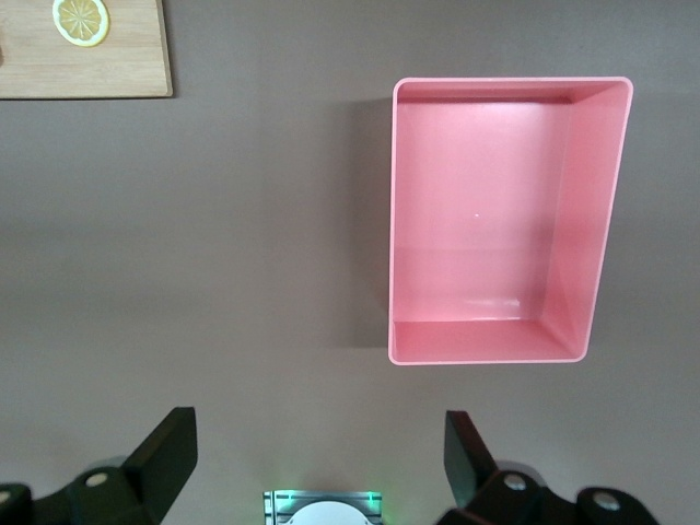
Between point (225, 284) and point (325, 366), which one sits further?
point (325, 366)

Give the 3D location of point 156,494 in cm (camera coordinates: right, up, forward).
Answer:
(-5.6, -6.6, 11.9)

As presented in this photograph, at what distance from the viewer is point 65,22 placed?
47.1 cm

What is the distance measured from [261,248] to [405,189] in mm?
205

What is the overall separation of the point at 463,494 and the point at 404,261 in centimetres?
46.0

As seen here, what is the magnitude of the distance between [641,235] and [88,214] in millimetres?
739

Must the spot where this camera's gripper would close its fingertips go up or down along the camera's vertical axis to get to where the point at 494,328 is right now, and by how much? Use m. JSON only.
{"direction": "down", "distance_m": 0.029}

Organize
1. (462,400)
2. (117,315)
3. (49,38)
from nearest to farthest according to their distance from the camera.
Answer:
(49,38), (117,315), (462,400)

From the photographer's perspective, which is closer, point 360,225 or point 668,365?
point 360,225

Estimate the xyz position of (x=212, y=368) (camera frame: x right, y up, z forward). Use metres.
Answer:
(-0.206, -0.153, 0.620)

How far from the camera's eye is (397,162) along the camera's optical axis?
1.758 feet

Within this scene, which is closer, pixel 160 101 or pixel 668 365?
pixel 160 101

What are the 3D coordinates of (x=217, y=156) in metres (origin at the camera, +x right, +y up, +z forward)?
(-0.171, 0.135, 0.533)

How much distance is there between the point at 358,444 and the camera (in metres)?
0.665

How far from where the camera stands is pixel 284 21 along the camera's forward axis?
48.8 centimetres

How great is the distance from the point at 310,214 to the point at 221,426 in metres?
0.360

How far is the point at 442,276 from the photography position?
0.582 metres

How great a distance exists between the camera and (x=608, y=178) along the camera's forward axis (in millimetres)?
455

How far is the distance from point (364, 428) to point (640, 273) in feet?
1.501

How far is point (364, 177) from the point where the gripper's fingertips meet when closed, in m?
0.416

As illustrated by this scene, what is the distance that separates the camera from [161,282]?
1.904 ft

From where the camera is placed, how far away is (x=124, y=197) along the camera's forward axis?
0.546m

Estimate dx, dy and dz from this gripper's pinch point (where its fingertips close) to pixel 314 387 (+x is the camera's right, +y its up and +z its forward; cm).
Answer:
(-4.6, -12.5, 46.9)

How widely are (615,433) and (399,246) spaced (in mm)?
467

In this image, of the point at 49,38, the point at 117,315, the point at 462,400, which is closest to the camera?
the point at 49,38

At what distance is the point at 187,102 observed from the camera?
513 mm

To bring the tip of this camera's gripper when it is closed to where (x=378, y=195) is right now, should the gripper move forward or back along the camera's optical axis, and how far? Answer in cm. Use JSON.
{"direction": "forward", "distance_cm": 38.6}
